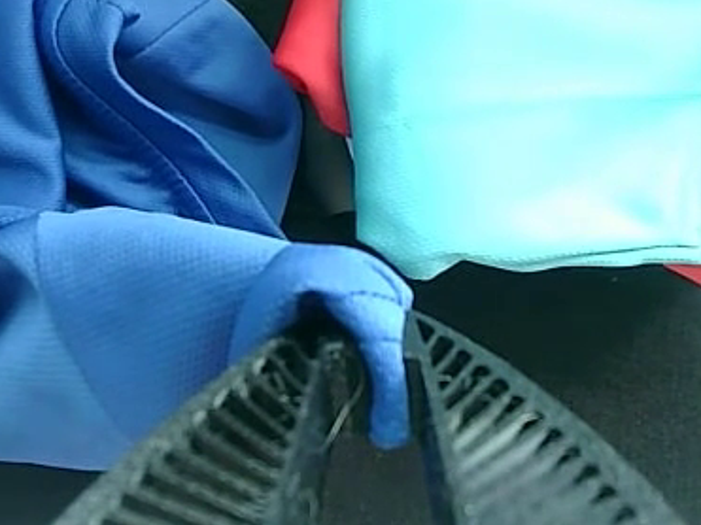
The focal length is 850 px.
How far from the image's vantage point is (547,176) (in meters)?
0.229

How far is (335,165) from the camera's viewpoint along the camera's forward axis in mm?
273

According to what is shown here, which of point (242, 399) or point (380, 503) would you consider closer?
point (242, 399)

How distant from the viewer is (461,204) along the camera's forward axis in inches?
8.81

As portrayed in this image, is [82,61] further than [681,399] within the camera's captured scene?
No

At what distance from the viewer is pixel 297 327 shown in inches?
5.15

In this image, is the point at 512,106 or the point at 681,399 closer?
the point at 512,106

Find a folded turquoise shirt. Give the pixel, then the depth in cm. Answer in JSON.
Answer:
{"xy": [609, 29], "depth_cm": 24.1}

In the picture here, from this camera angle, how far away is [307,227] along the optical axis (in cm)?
29.0

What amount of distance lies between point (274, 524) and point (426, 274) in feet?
0.449

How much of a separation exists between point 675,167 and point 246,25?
0.438 feet

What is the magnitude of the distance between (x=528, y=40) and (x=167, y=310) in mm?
135

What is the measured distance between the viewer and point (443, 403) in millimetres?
108

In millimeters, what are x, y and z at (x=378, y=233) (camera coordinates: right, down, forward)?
(7, -8, 226)

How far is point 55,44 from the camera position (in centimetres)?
23.4

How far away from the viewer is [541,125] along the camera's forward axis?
232mm

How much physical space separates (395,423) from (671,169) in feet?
0.484

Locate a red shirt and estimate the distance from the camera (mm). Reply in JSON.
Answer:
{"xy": [308, 50], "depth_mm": 241}

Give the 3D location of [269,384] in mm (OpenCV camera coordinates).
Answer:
(-10, 16, 114)
